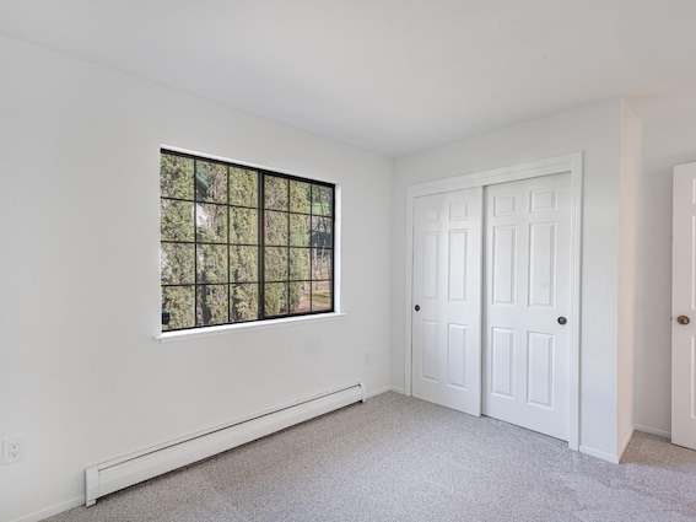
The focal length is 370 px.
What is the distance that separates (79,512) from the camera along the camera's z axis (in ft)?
6.65

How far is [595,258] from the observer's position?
2621 millimetres

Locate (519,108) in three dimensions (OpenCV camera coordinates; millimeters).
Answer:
(1281, -1133, 2723)

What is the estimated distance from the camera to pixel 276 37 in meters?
1.92

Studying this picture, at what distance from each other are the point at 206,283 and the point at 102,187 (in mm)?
893

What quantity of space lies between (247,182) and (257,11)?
1403 millimetres

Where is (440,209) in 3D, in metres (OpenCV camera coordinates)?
(0.92, -0.51, 3.65)

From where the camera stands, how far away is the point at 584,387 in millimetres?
2663

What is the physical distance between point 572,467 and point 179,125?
3.50 metres

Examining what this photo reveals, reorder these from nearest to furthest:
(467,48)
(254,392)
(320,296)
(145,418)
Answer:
(467,48) → (145,418) → (254,392) → (320,296)

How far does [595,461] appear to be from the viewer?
2.53 meters

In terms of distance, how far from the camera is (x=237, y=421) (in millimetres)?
2773

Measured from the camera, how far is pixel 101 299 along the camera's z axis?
7.21 feet

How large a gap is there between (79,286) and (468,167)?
310cm

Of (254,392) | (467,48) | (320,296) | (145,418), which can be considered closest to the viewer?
(467,48)

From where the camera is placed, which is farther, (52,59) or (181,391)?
(181,391)

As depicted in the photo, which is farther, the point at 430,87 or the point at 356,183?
the point at 356,183

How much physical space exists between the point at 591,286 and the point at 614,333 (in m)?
0.35

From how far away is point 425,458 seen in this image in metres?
2.59

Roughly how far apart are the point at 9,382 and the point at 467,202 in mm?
3438

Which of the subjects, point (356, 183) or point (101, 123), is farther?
point (356, 183)

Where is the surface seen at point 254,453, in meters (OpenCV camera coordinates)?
(-0.67, 1.38, 2.65)

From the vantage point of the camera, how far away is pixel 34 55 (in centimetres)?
198
